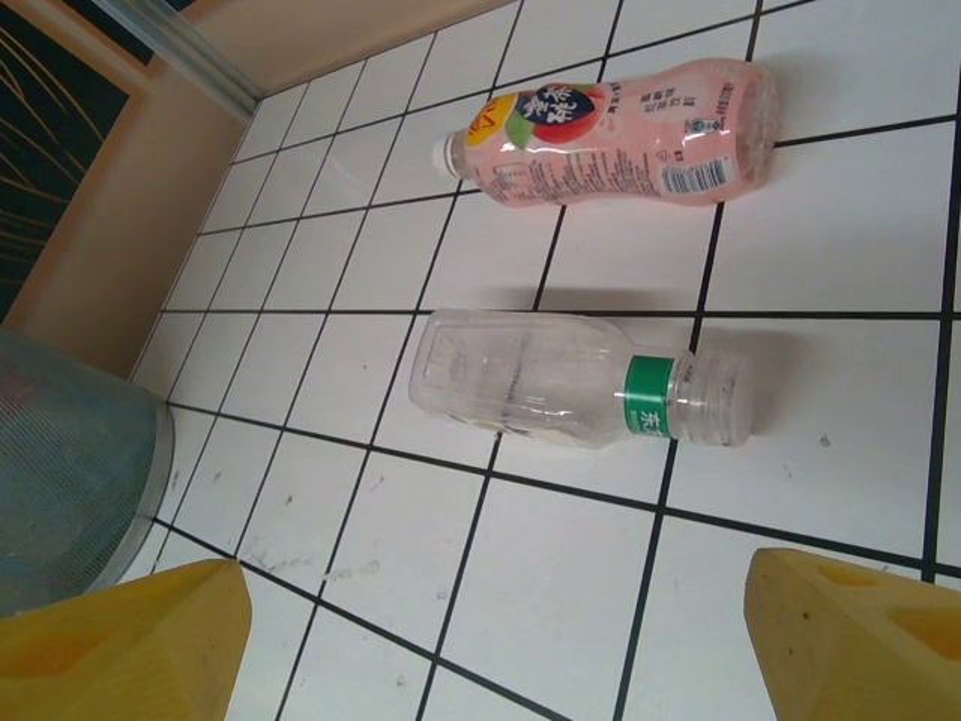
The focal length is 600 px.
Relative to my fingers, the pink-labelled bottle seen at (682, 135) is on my right.
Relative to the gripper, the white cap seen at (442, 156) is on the left.
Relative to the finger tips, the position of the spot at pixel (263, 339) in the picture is higher.
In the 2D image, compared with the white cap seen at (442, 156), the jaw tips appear lower.
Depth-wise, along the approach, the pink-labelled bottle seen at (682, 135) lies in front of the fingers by 23 cm.
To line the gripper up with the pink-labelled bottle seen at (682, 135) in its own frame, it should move 9 cm right and 5 cm up.
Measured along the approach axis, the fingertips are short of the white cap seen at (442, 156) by 35 cm.
